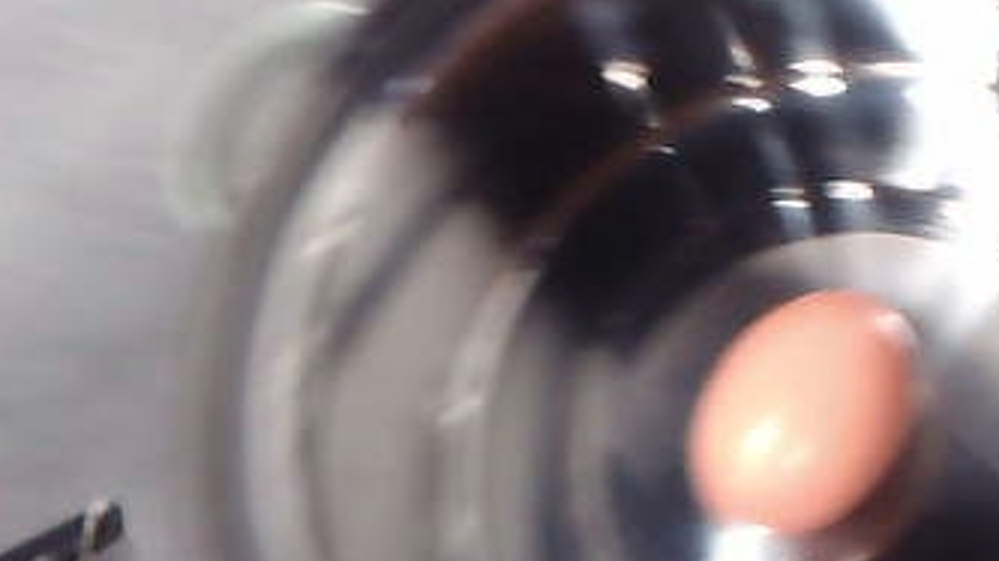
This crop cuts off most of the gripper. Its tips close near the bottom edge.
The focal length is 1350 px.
Prompt: What is the forward (approach-axis) distance from the jaw tips to the egg near column 799, row 415? Use cm.
Response: 14.1

Prompt: What lateral offset separates the egg near column 799, row 415 from the gripper's fingertips? Use cm.
Response: right 4.0

